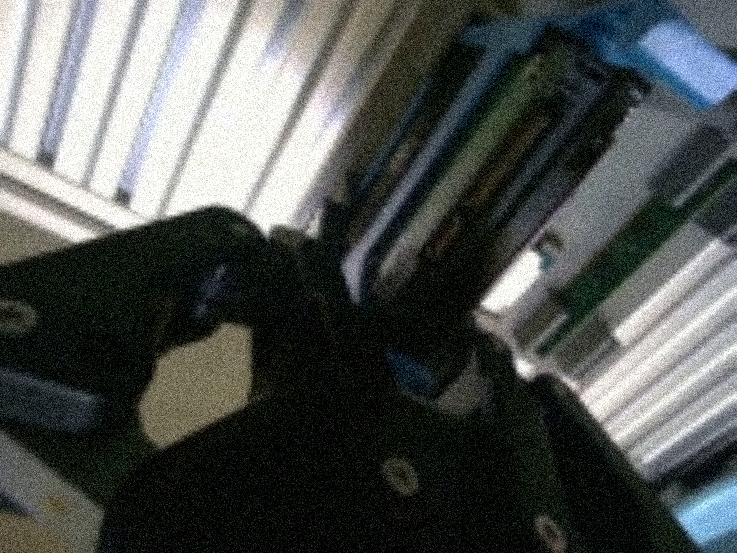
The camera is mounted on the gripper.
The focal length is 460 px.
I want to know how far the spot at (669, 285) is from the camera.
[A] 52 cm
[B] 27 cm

B

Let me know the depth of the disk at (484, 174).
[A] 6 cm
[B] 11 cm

B

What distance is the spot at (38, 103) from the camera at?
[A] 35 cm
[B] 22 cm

B

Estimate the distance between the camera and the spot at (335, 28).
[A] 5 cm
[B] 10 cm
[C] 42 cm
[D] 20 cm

D

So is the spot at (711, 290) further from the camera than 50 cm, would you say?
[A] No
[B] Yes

A

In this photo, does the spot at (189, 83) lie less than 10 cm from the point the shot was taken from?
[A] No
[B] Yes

A

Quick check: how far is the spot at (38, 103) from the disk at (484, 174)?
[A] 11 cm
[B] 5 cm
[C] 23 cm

C

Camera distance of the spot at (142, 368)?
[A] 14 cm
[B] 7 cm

B

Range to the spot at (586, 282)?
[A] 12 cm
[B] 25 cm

B

